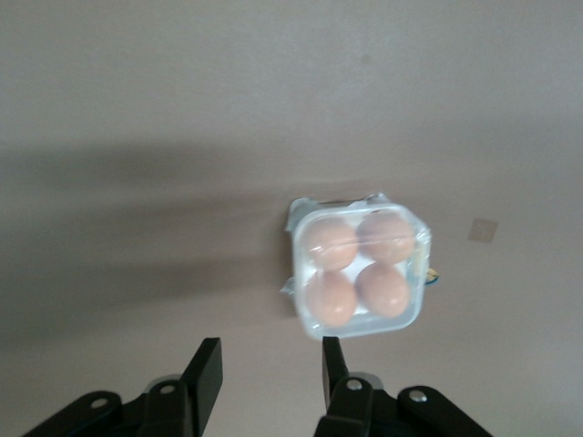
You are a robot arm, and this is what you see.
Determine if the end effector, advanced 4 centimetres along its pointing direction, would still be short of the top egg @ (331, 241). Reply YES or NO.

YES.

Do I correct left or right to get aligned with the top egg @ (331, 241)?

I'm going with right.

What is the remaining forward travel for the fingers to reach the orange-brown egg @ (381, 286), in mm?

120 millimetres along the approach axis.

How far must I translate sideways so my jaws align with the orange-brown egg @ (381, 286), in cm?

Maybe 8.0 centimetres to the right.

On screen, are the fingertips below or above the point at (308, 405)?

In the 2D image, the fingertips are above the point at (308, 405).

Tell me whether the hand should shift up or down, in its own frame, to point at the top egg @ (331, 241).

You'd move up.

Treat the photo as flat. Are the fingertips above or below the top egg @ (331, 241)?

The fingertips appear below the top egg @ (331, 241) in the photo.

